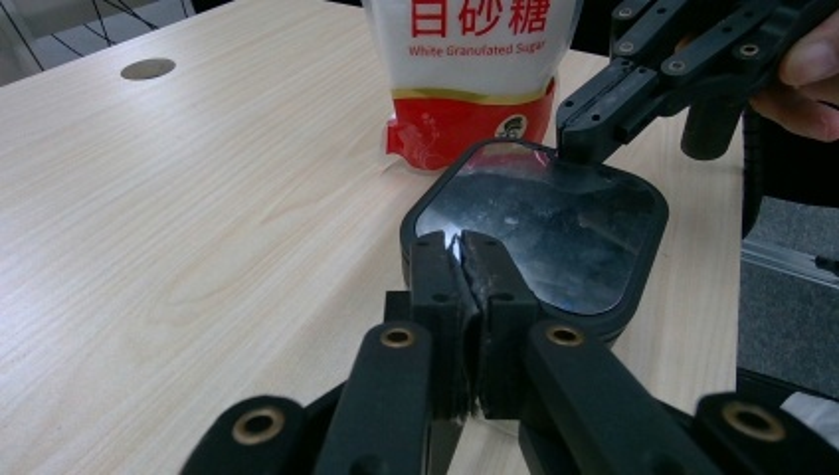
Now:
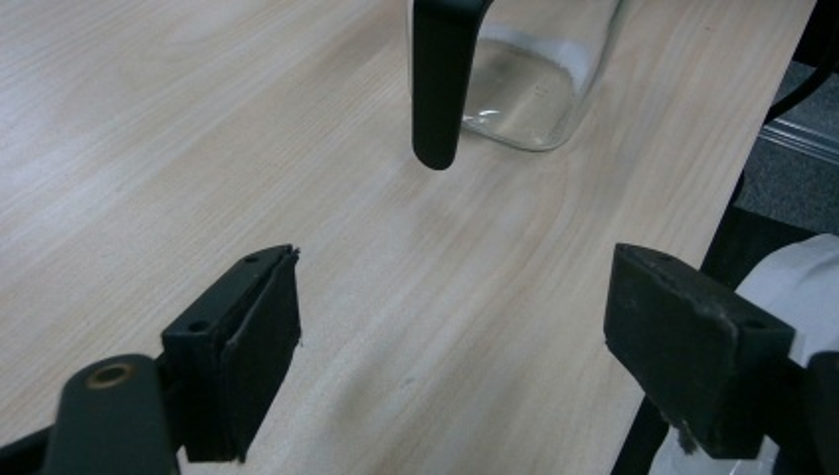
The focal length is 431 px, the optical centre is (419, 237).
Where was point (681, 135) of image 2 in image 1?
[672, 377]
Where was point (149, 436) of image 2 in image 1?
on the gripper
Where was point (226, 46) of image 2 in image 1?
[234, 301]
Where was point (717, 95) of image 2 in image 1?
[691, 328]
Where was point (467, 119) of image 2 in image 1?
hidden
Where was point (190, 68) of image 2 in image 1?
[200, 330]
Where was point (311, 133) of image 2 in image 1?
hidden
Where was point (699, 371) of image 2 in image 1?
on the gripper
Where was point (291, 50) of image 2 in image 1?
[299, 302]
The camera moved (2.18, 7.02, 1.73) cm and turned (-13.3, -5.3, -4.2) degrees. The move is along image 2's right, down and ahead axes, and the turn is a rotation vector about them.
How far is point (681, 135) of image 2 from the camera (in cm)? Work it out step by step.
Match in image 1: (672, 377)
Lens distortion: small
Corrected for the turn = (672, 377) rotated by (13.3, 5.3, 4.2) degrees = (706, 297)
Shift in y = 297 - 135 = 162 px
Pixels from centre = 297 - 237 = 60 px
Depth = (focal length · move down - pixels from centre · move ahead) / shift = (431 · 7.02 - 60 · 1.73) / 162 = (3025.62 - 103.8) / 162 = 2921.82 / 162 = 18.0 cm
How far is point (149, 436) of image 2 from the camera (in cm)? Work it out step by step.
Match in image 1: it moves with the camera, so can't triangulate
Estimated depth ≈ 5.0 cm
